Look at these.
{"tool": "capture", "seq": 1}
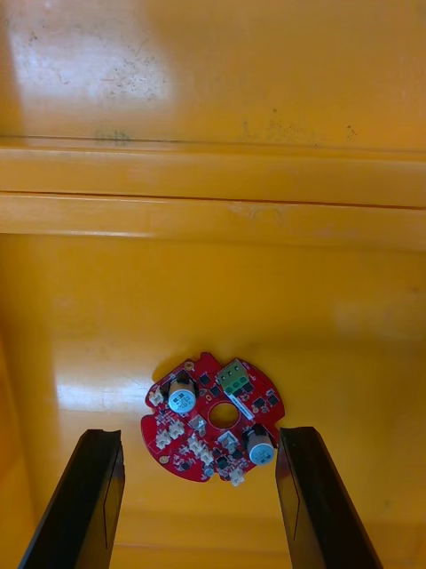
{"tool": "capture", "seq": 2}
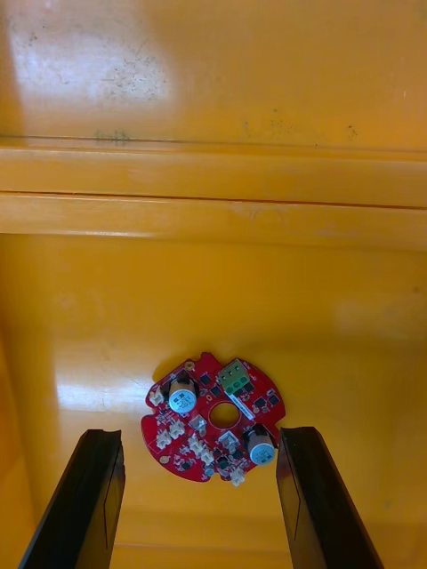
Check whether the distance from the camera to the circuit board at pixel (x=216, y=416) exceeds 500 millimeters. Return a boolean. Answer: false
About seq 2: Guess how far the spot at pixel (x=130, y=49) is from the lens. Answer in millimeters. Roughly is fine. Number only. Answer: 164
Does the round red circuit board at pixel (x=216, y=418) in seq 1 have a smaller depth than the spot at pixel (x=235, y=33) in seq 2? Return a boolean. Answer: false
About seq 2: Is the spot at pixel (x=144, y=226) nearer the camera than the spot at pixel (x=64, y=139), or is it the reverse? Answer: spot at pixel (x=144, y=226)
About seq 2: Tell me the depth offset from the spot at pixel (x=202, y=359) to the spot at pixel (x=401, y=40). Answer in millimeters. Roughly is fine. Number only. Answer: -55
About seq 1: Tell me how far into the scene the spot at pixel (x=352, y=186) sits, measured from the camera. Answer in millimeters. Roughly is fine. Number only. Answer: 119
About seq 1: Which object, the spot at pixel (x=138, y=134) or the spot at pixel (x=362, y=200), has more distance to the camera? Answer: spot at pixel (x=138, y=134)
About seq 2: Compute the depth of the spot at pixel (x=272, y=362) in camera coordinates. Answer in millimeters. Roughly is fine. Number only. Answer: 218
